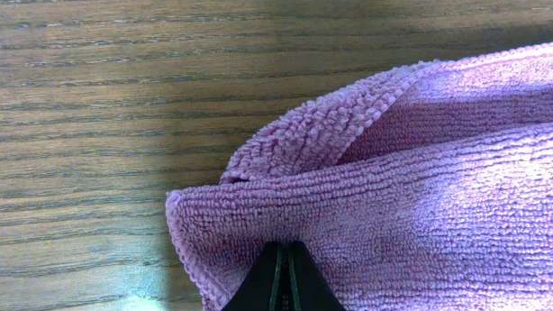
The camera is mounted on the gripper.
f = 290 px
Camera-to-point (436, 217) range (centimeters)? Roughly is fine. Don't use digits.
Answer:
nine centimetres
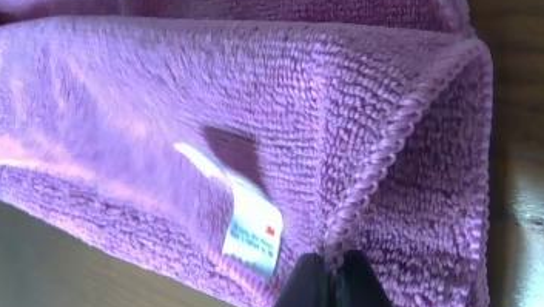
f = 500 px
Camera-to-point (36, 226) range (centimeters)? Roughly is fine. Don't use digits.
Answer:
thirty centimetres
